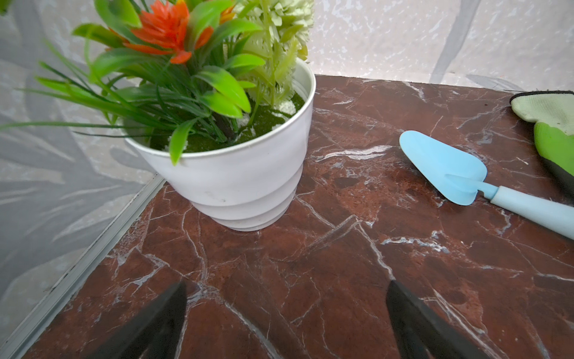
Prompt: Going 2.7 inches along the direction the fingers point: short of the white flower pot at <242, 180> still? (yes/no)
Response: no

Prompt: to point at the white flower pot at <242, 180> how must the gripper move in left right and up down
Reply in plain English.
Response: Jog 1.0 inches left and 1.3 inches up.

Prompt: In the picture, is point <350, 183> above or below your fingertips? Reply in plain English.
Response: In the picture, point <350, 183> is above the fingertips.

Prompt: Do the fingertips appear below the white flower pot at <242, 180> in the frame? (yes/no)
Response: Yes.

